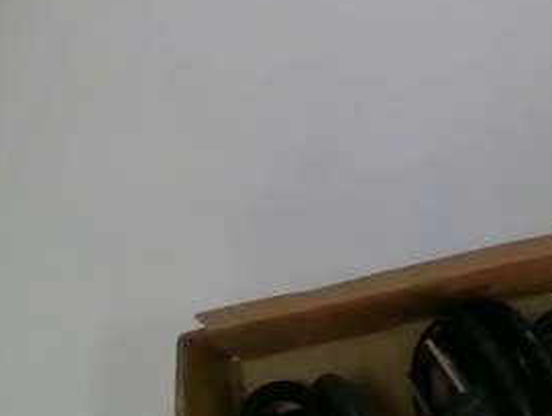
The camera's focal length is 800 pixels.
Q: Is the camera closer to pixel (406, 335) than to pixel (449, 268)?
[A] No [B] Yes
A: A
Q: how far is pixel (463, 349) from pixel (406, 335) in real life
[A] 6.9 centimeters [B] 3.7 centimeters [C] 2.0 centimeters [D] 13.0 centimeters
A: B
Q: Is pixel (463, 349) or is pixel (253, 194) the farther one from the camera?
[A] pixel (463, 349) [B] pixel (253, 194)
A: B
